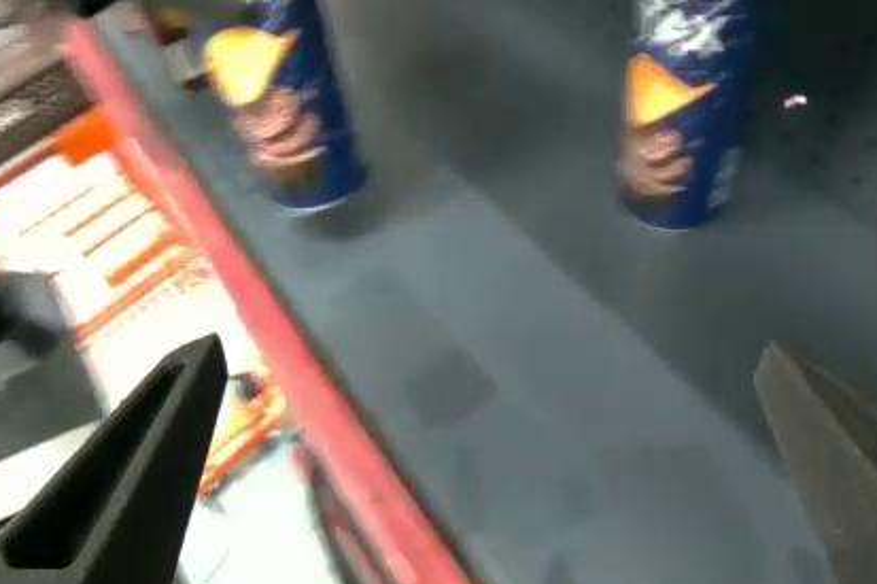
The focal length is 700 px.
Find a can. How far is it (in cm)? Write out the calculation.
Location: (689, 77)
Endpoints: (626, 108), (743, 117)
Size in the image = √((743 - 626)² + (117 - 108)²) = 117 px
True size ≈ 5.5 cm
Depth = focal length · true size / size in the image = 700 · 5.5 / 117 = 32.9 cm
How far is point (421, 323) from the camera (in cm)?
38.5
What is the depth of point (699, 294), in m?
0.37
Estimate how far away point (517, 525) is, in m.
0.32
